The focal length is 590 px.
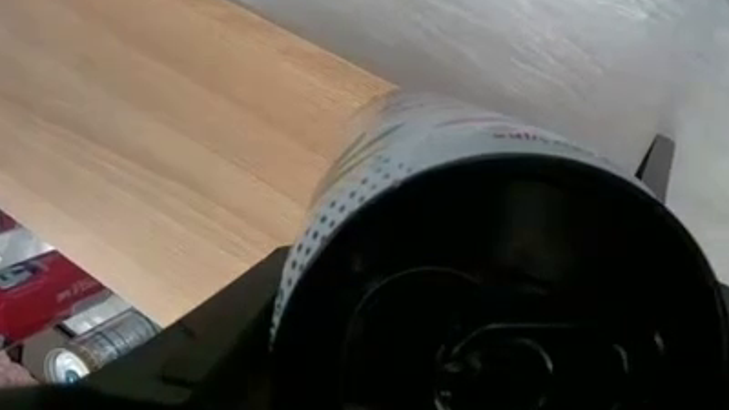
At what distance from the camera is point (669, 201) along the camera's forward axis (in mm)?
349

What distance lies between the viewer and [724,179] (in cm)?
32.9

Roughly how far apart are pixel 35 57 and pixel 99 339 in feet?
0.663

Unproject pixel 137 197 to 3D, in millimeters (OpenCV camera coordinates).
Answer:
(-127, -5, 347)

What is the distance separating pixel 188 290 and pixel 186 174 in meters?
0.068

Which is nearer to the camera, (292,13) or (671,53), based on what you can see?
(671,53)

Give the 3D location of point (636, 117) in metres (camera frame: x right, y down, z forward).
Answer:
(0.166, -0.053, 0.344)

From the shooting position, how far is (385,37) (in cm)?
41.1

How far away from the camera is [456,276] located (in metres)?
0.076

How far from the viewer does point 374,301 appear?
0.076 metres

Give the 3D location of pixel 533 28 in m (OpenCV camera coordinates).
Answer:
(0.106, -0.111, 0.359)

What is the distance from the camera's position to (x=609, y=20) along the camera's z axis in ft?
1.102

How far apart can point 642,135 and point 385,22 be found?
0.615 feet

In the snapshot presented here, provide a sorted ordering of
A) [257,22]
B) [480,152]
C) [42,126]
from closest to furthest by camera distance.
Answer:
[480,152], [257,22], [42,126]

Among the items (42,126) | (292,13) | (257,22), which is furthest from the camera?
(292,13)

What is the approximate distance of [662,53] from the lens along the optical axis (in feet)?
1.072

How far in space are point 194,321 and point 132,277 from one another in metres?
0.311

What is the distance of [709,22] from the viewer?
0.310 m

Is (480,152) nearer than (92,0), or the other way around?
(480,152)

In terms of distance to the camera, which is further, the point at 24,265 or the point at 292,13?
the point at 24,265

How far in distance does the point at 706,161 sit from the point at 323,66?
234 mm

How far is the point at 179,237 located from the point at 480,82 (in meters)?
0.210

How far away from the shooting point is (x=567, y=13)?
1.138 ft
